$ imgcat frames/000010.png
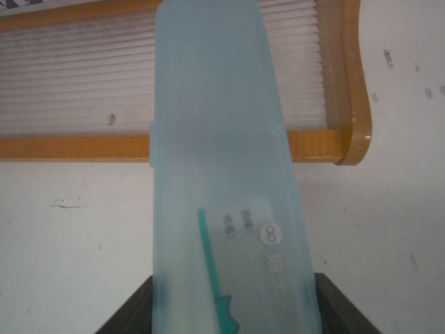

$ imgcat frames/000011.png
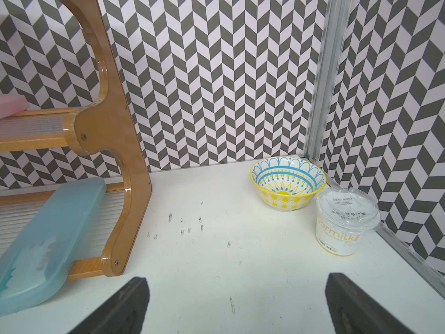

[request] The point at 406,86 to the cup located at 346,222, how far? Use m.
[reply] It's about 0.231 m.
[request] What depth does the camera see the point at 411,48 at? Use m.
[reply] Somewhere near 0.278 m.
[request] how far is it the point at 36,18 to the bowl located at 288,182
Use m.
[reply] About 0.525 m, straight-line.
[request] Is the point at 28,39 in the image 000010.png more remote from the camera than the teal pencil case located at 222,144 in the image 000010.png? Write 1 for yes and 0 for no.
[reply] 1
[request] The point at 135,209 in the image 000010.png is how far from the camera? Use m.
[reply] 0.157 m, roughly.
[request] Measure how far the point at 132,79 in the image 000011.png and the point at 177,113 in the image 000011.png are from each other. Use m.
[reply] They're about 0.111 m apart.
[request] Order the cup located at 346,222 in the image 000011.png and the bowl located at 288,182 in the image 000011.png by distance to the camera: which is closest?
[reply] The cup is closer to the camera.
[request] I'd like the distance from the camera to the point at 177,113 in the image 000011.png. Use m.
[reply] Around 0.446 m.
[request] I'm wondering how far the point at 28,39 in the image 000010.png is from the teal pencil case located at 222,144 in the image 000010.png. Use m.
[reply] About 0.296 m.
